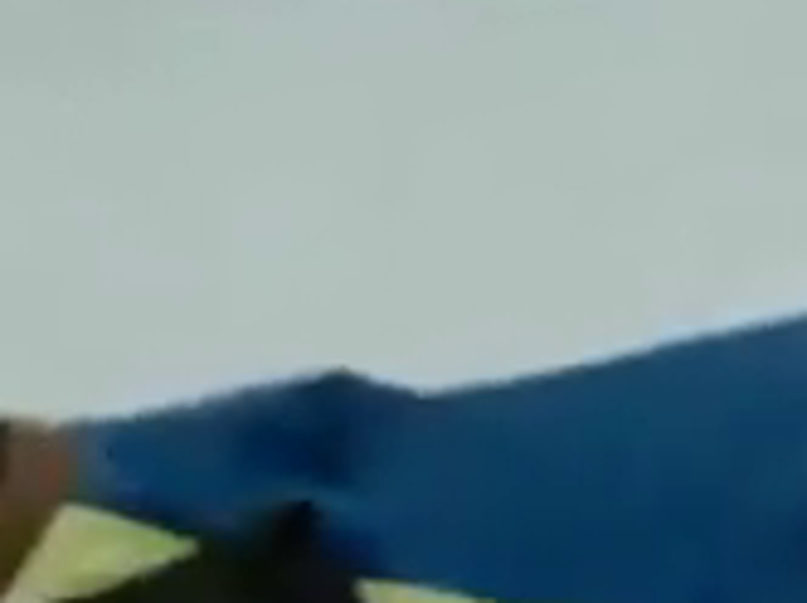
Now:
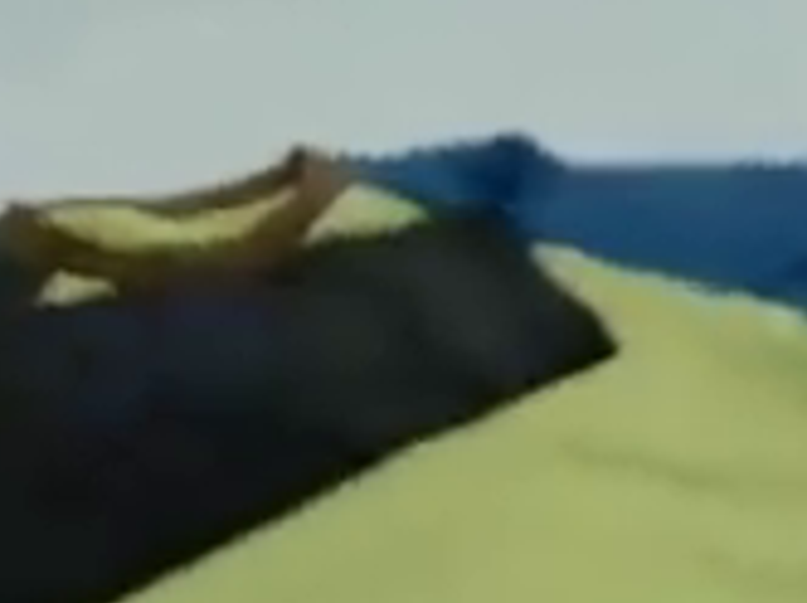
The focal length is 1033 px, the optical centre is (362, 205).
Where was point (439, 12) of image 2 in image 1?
[247, 133]
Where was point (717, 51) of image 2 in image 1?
[623, 148]
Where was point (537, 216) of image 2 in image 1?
[372, 512]
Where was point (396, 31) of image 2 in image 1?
[183, 173]
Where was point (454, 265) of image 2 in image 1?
out of view
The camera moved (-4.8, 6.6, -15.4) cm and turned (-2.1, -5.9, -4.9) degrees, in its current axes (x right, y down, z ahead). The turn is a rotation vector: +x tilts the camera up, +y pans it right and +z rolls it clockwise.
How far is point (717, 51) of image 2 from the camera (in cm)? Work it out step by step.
Same point in image 1: (623, 148)
Lens distortion: too large to triangulate
Estimated depth ≈ 61.8 cm
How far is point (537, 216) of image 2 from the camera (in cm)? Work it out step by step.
Same point in image 1: (372, 512)
Lens distortion: too large to triangulate
Estimated depth ≈ 41.2 cm
